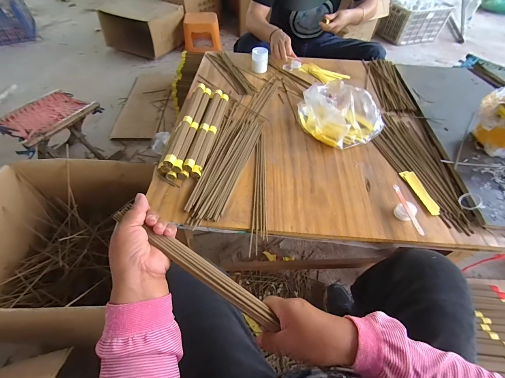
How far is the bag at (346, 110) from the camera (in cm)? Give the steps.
Endpoints: (297, 114), (381, 114)
True size ≈ 22.8 cm
Size in the image = 381 - 297 = 84 px
Focal length ≈ 250 px
Depth = focal length × true size / size in the image = 250 × 22.8 / 84 = 67.9 cm
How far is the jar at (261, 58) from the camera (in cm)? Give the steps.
Endpoints: (260, 46), (260, 73)
True size ≈ 9.6 cm
Size in the image = 73 - 46 = 27 px
Depth = focal length × true size / size in the image = 250 × 9.6 / 27 = 88.9 cm
